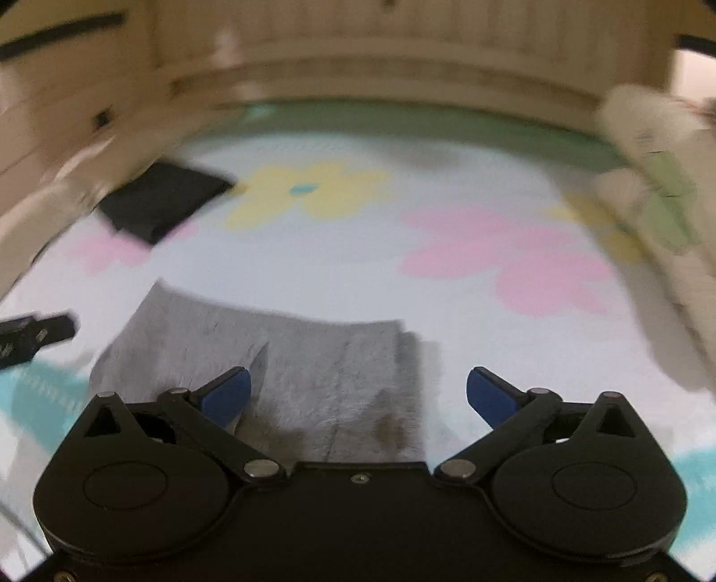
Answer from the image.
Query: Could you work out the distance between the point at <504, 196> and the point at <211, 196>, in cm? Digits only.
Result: 53.9
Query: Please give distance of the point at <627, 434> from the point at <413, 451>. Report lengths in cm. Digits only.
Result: 19.1
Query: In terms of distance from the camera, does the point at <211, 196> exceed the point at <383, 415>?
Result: yes
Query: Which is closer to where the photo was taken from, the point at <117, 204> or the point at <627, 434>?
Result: point at <627, 434>
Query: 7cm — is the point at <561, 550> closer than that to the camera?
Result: yes
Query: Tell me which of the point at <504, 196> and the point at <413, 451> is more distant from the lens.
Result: point at <504, 196>
